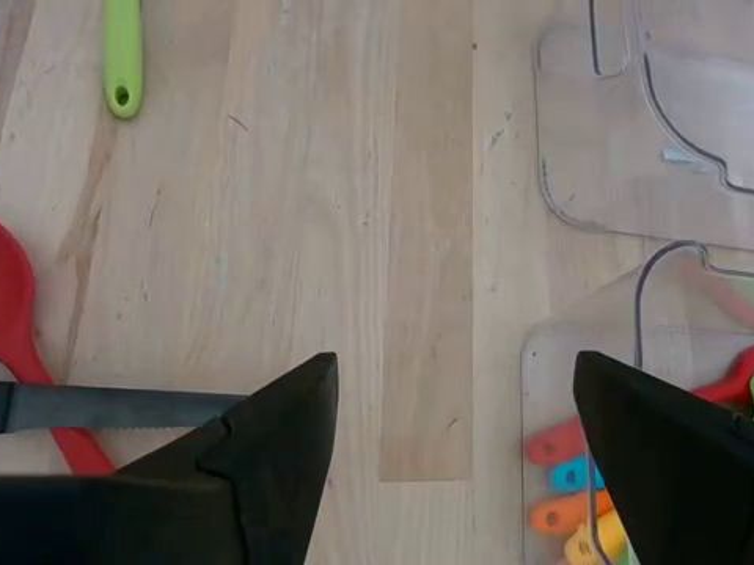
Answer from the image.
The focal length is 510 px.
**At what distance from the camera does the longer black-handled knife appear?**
About 19.4 cm.

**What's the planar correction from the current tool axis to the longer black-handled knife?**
Translate 16.8 cm left and 5.7 cm down.

